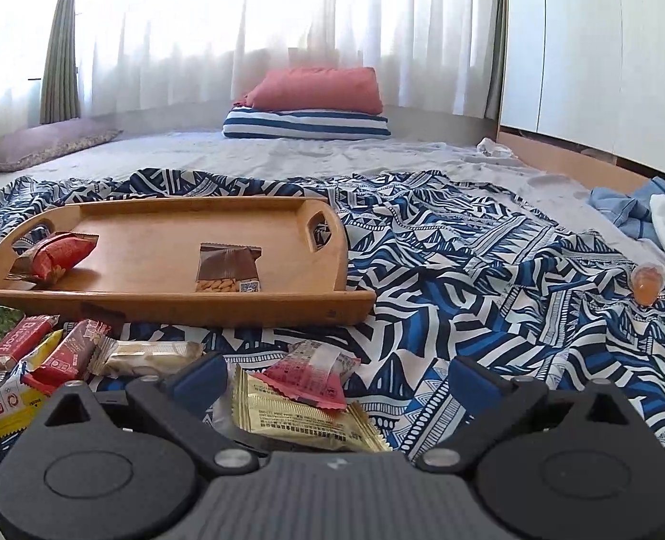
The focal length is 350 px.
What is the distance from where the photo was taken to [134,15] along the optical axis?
1.258 meters

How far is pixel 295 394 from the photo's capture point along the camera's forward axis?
0.532ft

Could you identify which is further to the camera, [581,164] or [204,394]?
[581,164]

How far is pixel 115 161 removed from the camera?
2.826ft

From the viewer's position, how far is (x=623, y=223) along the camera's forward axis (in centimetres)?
52.9

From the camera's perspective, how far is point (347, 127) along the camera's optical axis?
50.47 inches

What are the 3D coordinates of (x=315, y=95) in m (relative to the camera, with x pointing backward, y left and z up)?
(-1.280, 0.070, 0.683)

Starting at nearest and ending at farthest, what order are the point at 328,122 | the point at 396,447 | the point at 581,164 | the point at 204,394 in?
the point at 204,394, the point at 396,447, the point at 581,164, the point at 328,122

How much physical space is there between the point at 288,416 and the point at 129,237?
307 millimetres

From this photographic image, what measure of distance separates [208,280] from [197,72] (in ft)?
5.403

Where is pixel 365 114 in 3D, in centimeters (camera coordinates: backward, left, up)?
(-132.2, -13.0, 61.6)

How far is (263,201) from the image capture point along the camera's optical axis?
45.0cm

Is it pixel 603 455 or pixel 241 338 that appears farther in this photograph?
pixel 241 338

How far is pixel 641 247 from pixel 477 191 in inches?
13.73

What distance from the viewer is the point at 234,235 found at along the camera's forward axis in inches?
14.72

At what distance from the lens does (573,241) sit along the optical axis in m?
0.405

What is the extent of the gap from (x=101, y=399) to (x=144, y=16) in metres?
1.994
